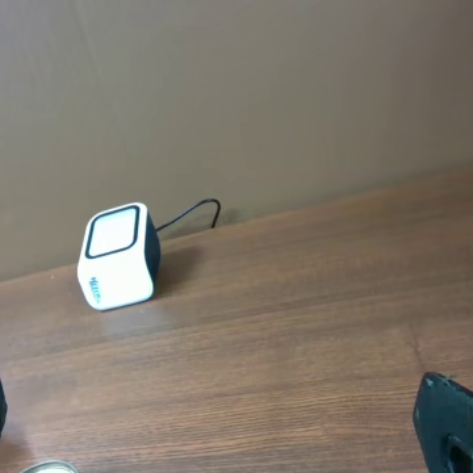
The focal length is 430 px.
Swinging the camera left or right: which one points it more away from the white barcode scanner?
right
After a vertical flip of this frame, where would the white barcode scanner appear: left or right?
left
